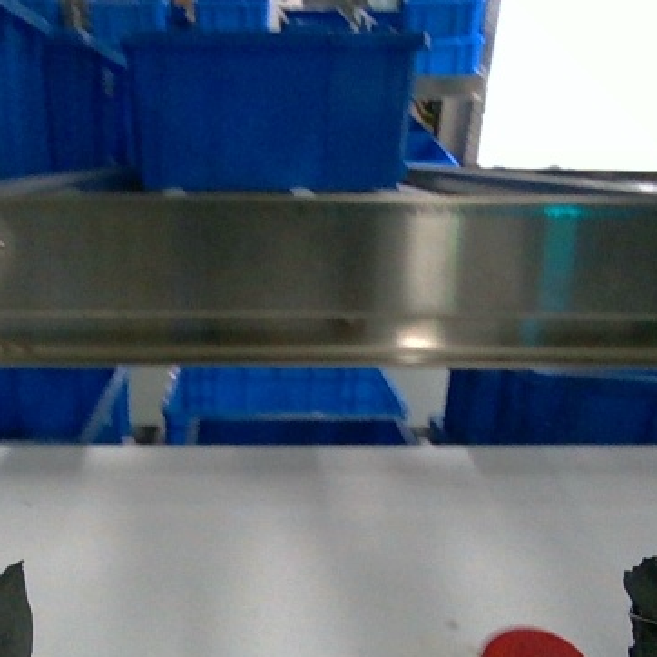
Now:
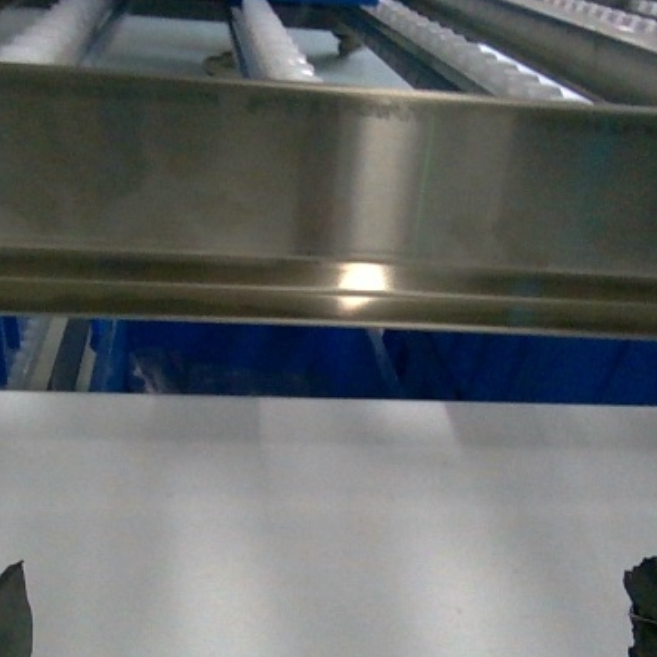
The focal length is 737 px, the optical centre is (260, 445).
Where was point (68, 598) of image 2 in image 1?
[173, 568]
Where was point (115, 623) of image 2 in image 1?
[210, 583]
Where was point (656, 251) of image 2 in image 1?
[603, 299]
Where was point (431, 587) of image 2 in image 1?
[459, 562]
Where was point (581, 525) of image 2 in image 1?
[585, 524]
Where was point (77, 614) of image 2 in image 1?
[180, 578]
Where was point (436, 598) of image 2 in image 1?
[463, 569]
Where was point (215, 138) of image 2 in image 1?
[277, 234]
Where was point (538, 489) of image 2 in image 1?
[547, 501]
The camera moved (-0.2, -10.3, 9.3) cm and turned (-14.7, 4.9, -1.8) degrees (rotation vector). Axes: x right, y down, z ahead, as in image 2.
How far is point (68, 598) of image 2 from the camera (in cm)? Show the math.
In image 1: (173, 568)
Lens distortion: small
Without the rotation = (173, 568) rotated by (14.7, -4.9, 1.8) degrees = (108, 374)
Parallax in y = 374 - 598 = -224 px
Pixels from centre = 374 - 445 = -71 px
Depth = (focal length * move down - pixels from centre * move ahead) / parallax = (737 * (-10.3) - (-71) * 9.3) / (-224) = (-7591.1 - (-660.3)) / (-224) = -6930.8 / (-224) = 30.9 cm
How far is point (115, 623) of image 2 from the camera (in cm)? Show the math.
In image 1: (210, 583)
Lens distortion: small
Without the rotation = (210, 583) rotated by (14.7, -4.9, 1.8) degrees = (146, 390)
Parallax in y = 390 - 623 = -233 px
Pixels from centre = 390 - 445 = -55 px
Depth = (focal length * move down - pixels from centre * move ahead) / parallax = (737 * (-10.3) - (-55) * 9.3) / (-233) = (-7591.1 - (-511.5)) / (-233) = -7079.6 / (-233) = 30.4 cm
